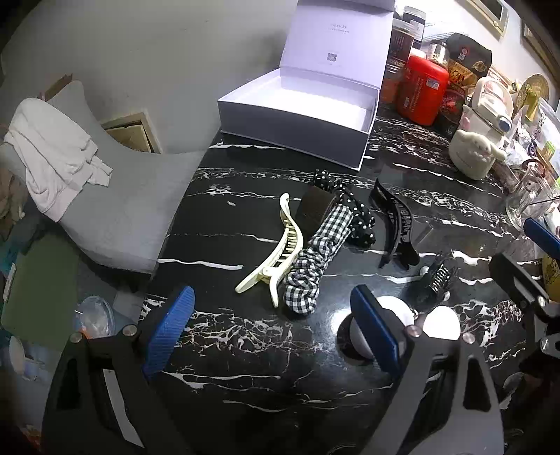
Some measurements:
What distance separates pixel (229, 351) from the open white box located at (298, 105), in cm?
around 41.7 cm
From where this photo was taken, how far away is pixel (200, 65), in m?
around 0.519 m
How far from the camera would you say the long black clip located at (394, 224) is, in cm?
around 21.1 cm
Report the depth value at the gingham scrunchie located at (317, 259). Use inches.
around 6.3 in
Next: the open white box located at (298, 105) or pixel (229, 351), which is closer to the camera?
pixel (229, 351)
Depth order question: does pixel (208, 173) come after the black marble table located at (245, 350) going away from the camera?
yes
